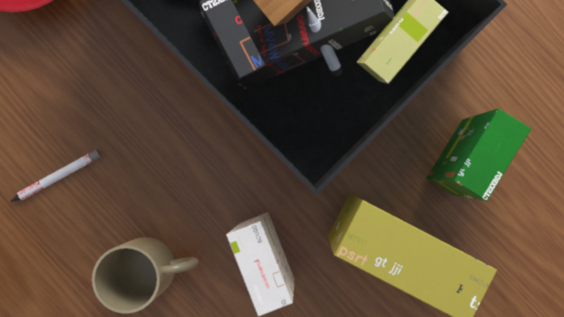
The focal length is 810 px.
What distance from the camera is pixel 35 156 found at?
1001mm

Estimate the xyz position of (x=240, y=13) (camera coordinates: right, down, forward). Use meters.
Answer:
(-0.046, -0.160, 0.889)

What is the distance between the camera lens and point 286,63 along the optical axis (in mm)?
868

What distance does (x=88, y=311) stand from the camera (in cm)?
99.7

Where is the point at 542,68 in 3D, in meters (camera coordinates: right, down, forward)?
(0.321, -0.111, 0.986)

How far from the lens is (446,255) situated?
77.0 cm

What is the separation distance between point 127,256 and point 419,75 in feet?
1.385

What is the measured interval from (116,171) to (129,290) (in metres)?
0.148

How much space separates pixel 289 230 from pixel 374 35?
26.2cm

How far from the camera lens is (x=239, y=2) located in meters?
0.893

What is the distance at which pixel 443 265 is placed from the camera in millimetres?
770

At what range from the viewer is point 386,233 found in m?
0.772

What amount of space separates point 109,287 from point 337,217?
281 mm

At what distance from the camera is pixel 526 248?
0.983m

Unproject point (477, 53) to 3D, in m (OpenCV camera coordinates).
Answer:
(0.241, -0.129, 0.988)

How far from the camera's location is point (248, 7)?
0.886 metres
